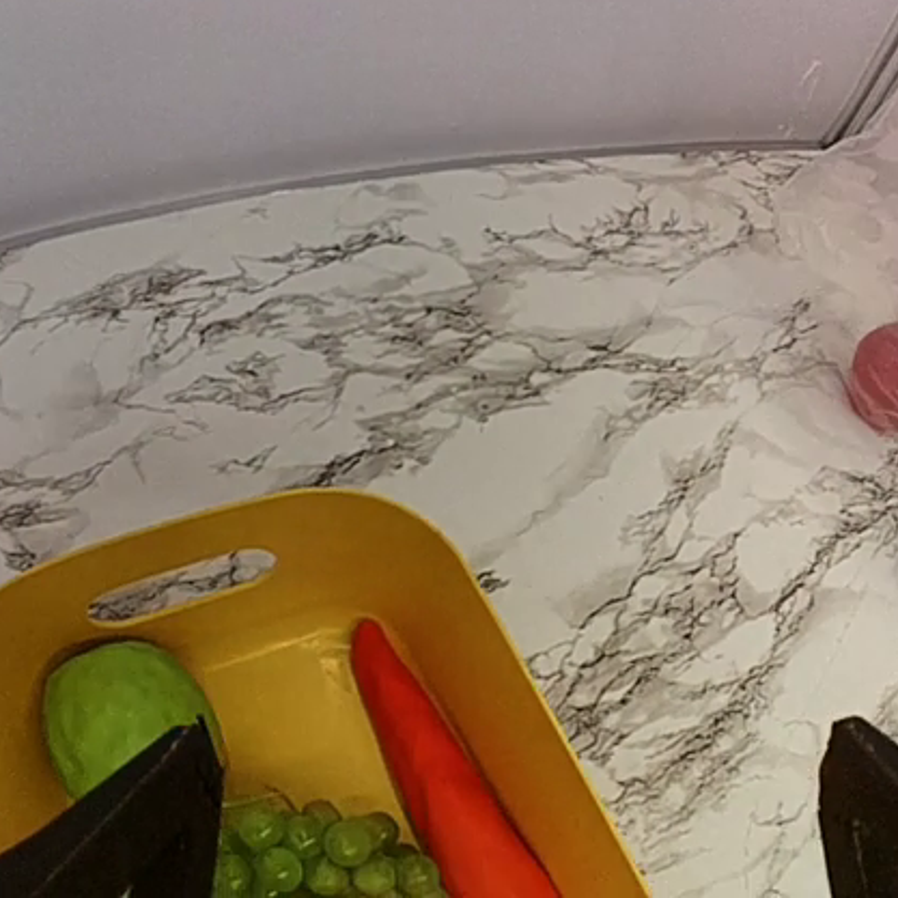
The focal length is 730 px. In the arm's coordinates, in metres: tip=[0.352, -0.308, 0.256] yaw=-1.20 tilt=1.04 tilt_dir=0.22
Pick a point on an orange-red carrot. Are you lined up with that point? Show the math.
Orange-red carrot: at (461, 823)
Spot straight below the gripper: (397, 807)
Error right in the picture: about 0.024 m
Error up in the picture: about -0.006 m
Picture right, in the arm's axes = (cos(yaw), sin(yaw)) = (cos(-1.20), sin(-1.20)) = (0.362, -0.932)
Picture up, in the arm's axes = (-sin(yaw), cos(yaw)) = (0.932, 0.362)
Move = error right * picture right + error up * picture up = 0.024 * (0.362, -0.932) + (-0.006) * (0.932, 0.362) = (0.003, -0.025) m
Target = tip + move = (0.352, -0.308) + (0.003, -0.025) = (0.355, -0.333) m
Length of the move = sqrt(0.003^2 + (-0.025)^2) = 0.025 m
Lined up (within 0.02 m)? 0.025 >= 0.02, so no
